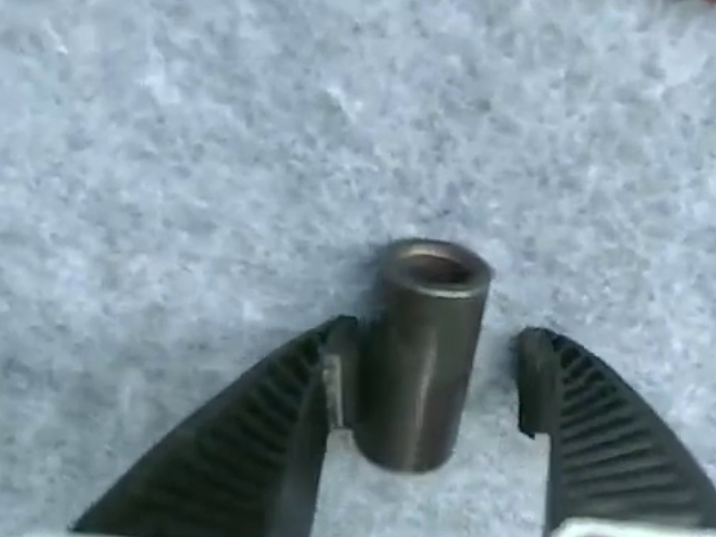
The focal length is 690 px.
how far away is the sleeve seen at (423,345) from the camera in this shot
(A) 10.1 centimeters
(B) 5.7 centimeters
(A)

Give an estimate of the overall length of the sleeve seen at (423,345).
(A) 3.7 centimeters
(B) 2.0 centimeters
(A)

